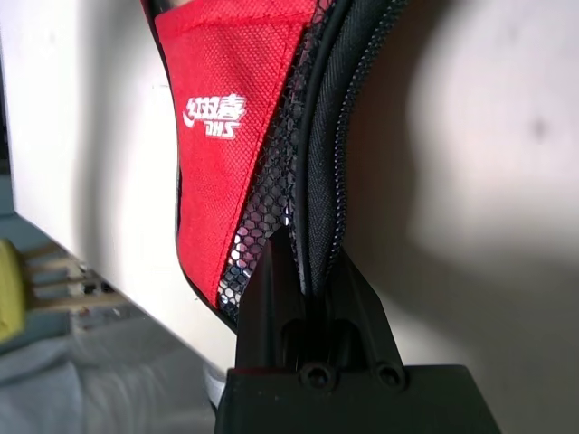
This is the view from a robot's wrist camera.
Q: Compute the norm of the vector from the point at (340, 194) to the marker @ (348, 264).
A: marker not found
Q: Estimate the camera's range to the point at (231, 163).
A: 12.8 centimeters
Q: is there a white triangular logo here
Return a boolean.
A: false
Q: Find a white logo and give the pixel.
A: (214, 114)
